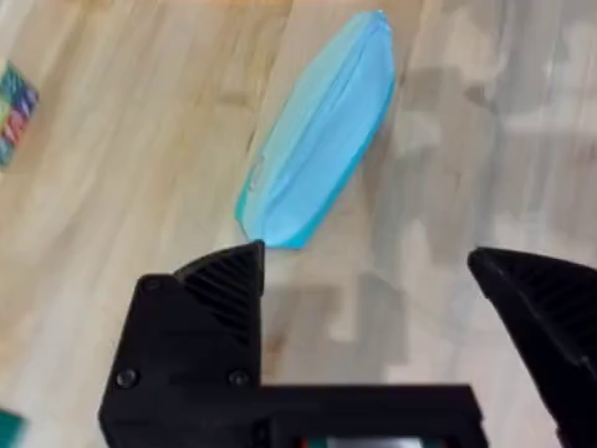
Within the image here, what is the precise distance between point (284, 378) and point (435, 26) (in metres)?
0.412

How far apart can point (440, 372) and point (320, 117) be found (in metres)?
0.250

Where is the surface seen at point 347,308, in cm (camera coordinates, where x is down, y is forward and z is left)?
(7.8, 42.5, -4.5)

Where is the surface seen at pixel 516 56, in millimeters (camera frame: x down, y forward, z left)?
(-183, 518, -238)

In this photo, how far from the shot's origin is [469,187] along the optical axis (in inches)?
18.50

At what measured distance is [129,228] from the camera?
1.406 ft

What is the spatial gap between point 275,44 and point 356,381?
1.176ft

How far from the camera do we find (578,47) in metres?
0.527

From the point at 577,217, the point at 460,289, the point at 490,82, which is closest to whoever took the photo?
the point at 460,289

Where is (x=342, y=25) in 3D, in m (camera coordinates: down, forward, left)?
(-0.221, 0.514, -0.048)

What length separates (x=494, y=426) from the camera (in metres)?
0.410

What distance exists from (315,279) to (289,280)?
25 millimetres

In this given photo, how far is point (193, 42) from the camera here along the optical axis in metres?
0.493

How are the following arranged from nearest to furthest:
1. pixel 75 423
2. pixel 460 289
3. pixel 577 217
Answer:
1. pixel 75 423
2. pixel 460 289
3. pixel 577 217

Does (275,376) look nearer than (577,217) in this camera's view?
Yes

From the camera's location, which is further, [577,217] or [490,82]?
[490,82]

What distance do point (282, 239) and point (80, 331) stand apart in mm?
202

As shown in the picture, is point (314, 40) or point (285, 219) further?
point (314, 40)

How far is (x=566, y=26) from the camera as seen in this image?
0.534m

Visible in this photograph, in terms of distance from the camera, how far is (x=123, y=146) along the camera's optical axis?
1.483 feet

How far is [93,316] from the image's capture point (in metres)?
0.402

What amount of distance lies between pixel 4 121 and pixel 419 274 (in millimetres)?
424

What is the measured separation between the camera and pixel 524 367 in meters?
0.426
